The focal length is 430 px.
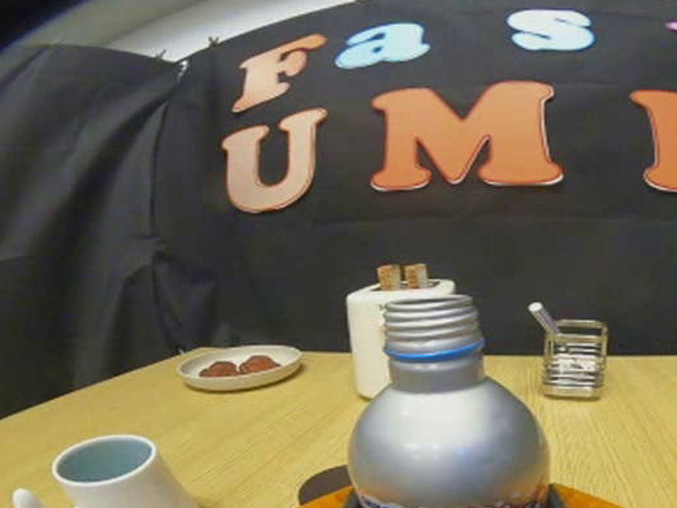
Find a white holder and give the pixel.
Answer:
(374, 335)

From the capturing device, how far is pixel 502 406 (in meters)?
0.104

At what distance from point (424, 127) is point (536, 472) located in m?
0.814

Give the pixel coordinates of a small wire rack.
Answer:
(573, 359)

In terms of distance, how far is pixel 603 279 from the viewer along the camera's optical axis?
655mm

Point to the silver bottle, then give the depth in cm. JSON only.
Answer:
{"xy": [450, 470], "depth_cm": 9.2}

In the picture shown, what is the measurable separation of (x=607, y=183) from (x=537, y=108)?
0.214m

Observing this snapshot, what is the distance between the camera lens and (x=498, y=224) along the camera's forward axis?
747 millimetres

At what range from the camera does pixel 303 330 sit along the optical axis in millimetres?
941

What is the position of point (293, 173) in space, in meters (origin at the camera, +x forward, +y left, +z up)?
(0.943, 0.107, 0.209)

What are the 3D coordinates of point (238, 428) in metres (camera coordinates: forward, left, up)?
(0.476, 0.134, -0.234)

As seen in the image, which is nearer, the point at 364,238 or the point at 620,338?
the point at 620,338

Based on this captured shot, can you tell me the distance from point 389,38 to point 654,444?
3.242 ft

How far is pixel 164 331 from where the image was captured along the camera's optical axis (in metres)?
0.971

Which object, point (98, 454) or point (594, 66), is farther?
point (594, 66)

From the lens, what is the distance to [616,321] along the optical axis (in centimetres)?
64.1

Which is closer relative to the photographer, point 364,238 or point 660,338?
point 660,338

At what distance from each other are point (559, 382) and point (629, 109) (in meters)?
0.617

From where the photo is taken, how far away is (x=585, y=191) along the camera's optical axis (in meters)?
0.674

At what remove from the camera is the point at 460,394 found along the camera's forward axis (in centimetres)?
10.6

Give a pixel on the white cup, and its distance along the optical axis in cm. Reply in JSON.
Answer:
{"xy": [120, 494], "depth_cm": 19.1}
